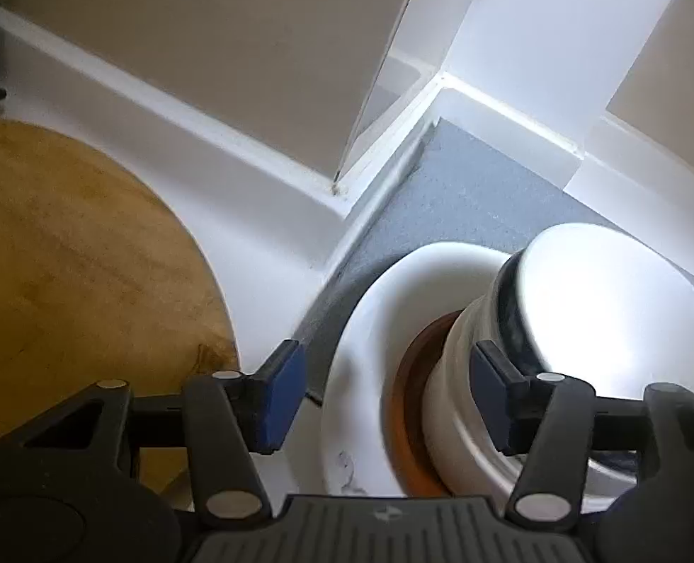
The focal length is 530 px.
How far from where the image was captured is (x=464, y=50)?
421 millimetres

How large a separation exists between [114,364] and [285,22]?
181mm

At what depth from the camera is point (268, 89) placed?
0.873ft

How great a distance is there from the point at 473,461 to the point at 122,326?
167 mm

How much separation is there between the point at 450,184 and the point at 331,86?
0.552 ft

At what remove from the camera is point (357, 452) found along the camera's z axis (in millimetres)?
212

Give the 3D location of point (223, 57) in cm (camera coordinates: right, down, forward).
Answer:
(-7.0, -12.0, 26.4)

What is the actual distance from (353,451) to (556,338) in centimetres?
9.4

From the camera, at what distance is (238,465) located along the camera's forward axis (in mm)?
75

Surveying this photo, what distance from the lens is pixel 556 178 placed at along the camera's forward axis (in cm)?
45.6

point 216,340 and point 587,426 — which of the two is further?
point 216,340

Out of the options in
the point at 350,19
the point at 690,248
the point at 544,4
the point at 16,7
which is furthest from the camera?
the point at 690,248

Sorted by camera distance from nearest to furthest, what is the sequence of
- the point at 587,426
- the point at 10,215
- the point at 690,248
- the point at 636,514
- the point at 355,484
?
1. the point at 636,514
2. the point at 587,426
3. the point at 355,484
4. the point at 10,215
5. the point at 690,248

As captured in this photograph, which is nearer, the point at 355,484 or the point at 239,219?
the point at 355,484

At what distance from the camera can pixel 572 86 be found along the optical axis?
407mm

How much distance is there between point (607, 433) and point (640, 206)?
53.2 cm

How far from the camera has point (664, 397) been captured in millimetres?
86

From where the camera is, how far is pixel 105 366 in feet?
0.722

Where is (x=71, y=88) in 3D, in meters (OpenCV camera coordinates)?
(-0.189, -0.124, 0.305)

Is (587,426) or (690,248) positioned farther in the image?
(690,248)

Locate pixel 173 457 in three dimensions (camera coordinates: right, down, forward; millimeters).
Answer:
(-72, 74, 203)

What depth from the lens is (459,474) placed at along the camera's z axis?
8.14 inches

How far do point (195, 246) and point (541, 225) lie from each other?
0.890 ft
